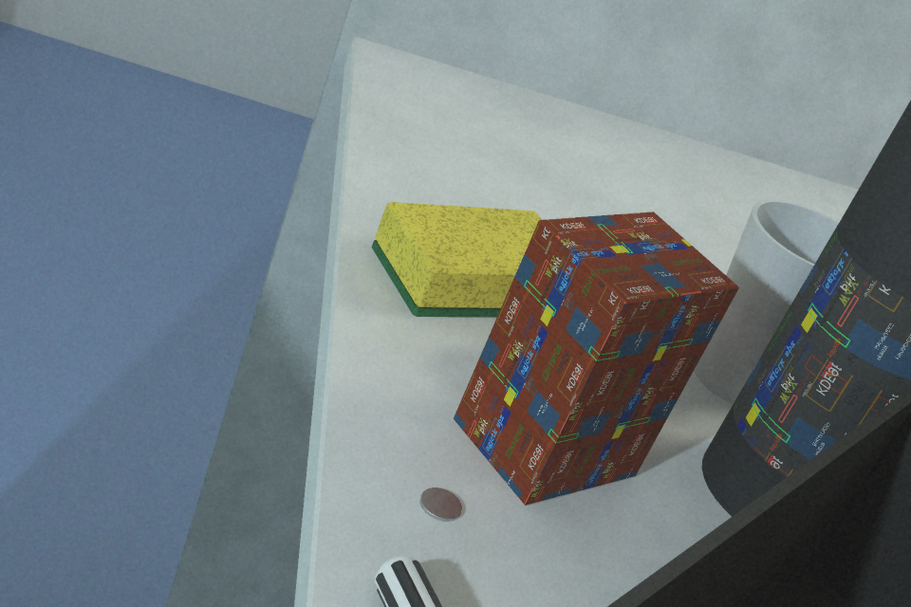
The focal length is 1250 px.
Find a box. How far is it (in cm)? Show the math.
Pixel: (590, 352)
Edge pixels: (510, 487), (659, 217)
Span in pixels = √((659 − 510)² + (487 − 217)²) = 308 px
Actual span ≈ 15.3 cm
Depth = focal length × actual span / span in pixels = 1250 × 15.3 / 308 = 62.1 cm
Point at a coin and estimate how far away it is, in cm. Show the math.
Pixel: (440, 504)
Edge pixels: (422, 495), (459, 513)
Span in pixels = √((459 − 422)² + (513 − 495)²) = 41 px
Actual span ≈ 2.0 cm
Depth = focal length × actual span / span in pixels = 1250 × 2.0 / 41 = 61.0 cm
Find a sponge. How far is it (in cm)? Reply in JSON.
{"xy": [453, 256], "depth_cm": 71.7}
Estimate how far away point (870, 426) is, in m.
0.541
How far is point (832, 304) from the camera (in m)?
0.601
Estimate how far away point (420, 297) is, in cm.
70.9
